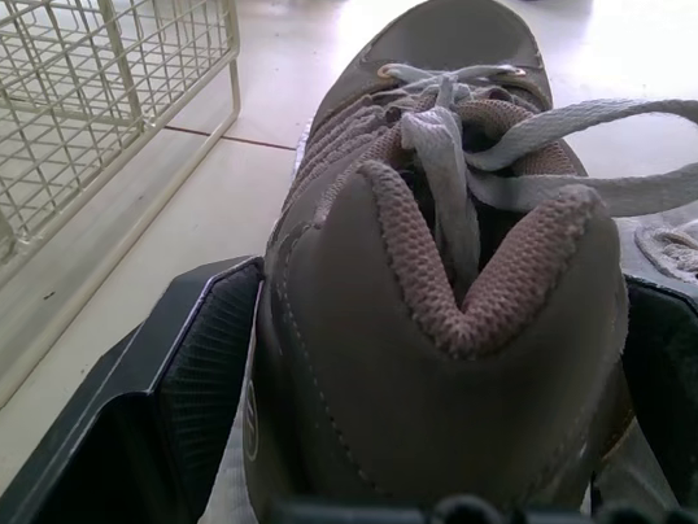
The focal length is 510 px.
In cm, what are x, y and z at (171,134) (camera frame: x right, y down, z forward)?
(-9.1, -6.5, 26.2)

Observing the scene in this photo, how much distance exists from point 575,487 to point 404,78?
0.313 ft

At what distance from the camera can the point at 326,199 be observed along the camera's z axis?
80 millimetres

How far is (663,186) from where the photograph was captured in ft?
0.25

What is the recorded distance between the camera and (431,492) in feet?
0.20

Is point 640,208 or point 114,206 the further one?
point 114,206

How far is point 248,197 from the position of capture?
22.6 cm

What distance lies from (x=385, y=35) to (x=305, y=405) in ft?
0.36

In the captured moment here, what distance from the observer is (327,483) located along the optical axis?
6.6 centimetres

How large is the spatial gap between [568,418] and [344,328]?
0.03 metres

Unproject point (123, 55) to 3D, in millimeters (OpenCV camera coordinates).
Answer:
(-87, -80, 199)

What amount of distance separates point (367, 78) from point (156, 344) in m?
0.09

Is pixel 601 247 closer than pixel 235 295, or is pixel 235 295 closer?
pixel 601 247

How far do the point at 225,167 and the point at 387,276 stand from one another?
19.7 cm

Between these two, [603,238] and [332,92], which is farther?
[332,92]

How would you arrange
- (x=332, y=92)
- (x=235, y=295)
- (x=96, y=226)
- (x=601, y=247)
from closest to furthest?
(x=601, y=247) < (x=235, y=295) < (x=332, y=92) < (x=96, y=226)

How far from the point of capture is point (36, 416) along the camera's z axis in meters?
0.15

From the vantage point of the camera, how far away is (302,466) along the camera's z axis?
0.07 meters

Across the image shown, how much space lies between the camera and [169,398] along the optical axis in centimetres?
6.2

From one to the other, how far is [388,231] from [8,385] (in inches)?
5.91

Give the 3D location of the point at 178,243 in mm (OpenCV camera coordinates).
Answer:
(-68, -8, 204)

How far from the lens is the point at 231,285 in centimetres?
8.3

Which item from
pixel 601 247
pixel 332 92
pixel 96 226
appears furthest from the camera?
pixel 96 226
